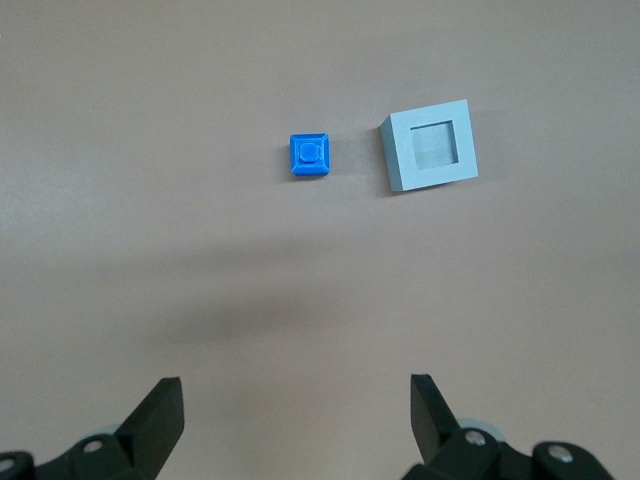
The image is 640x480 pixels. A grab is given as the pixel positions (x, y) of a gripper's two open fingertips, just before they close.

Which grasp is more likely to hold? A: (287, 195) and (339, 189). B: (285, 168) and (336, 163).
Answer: B

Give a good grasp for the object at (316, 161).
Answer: [[283, 156], [336, 156]]

